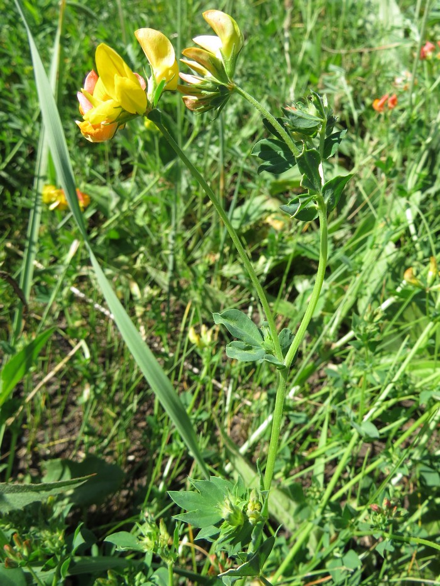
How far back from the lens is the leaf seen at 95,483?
Roughly 251 mm from the viewpoint.
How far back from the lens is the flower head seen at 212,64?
Roughly 156 mm from the viewpoint.
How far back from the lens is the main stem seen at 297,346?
Roughly 159 mm from the viewpoint.
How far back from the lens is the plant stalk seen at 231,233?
Roughly 156 mm from the viewpoint.
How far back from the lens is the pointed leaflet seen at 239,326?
Roughly 166 mm from the viewpoint.
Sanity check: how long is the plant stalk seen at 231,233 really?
Maybe 55 mm.
